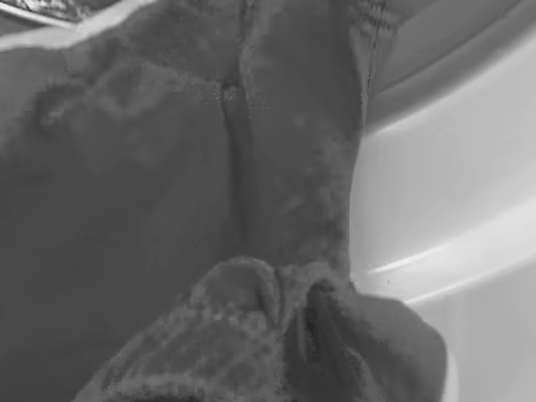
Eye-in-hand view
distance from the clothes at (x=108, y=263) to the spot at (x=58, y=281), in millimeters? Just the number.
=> 15
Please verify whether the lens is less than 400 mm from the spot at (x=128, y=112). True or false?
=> True.
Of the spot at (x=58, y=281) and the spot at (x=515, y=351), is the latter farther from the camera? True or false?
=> True.
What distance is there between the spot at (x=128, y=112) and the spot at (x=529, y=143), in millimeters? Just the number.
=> 127
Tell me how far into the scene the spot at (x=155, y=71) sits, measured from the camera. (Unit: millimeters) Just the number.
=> 166
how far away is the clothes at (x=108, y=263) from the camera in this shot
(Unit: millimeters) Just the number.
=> 170
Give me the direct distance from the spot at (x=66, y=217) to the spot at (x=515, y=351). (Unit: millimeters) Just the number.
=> 199
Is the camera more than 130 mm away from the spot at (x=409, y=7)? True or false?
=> True.
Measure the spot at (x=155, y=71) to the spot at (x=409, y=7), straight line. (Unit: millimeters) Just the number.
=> 78
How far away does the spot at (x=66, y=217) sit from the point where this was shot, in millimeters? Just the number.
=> 165
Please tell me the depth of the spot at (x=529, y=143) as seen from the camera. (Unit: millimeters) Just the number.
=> 190
